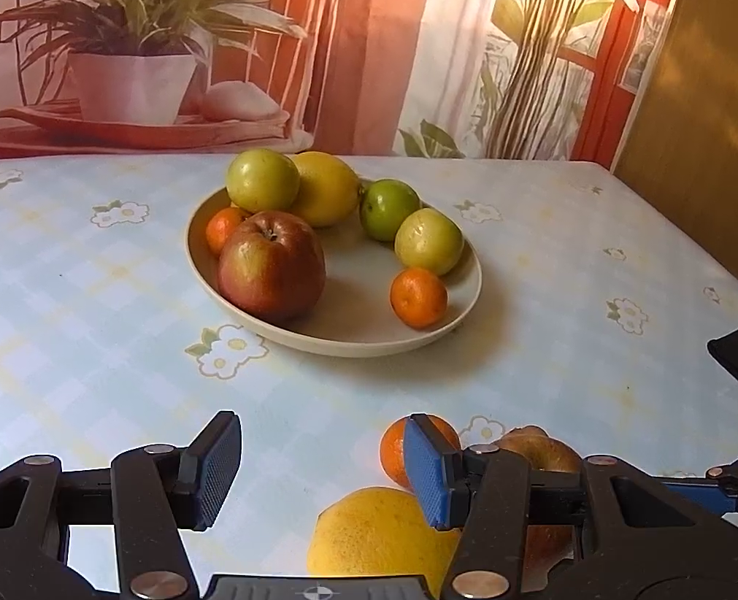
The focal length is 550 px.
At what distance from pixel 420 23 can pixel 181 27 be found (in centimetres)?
27.3

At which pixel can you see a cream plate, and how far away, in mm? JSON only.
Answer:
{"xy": [460, 307], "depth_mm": 339}

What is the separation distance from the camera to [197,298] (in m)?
0.326

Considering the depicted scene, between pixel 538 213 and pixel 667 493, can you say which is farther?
pixel 538 213

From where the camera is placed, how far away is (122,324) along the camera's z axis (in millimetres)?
296

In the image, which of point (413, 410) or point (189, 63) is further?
point (189, 63)

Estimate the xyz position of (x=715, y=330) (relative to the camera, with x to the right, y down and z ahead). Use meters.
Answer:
(0.313, 0.028, 0.421)

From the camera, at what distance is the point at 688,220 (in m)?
0.800

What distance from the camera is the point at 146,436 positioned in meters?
0.245

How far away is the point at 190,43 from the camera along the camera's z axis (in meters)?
0.504

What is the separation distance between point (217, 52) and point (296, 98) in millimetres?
109

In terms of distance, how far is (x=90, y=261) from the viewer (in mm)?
331

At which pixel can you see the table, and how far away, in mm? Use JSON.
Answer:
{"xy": [37, 313], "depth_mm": 286}

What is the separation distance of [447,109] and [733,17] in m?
0.483

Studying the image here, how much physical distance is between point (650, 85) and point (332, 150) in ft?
1.651

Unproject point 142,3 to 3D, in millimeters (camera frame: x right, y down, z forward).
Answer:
(-222, -301, 459)

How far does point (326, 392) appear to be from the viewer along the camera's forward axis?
0.293m

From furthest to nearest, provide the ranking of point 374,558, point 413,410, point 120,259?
point 120,259
point 413,410
point 374,558

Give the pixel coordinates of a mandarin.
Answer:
[391,447]

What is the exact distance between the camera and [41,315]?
285 millimetres
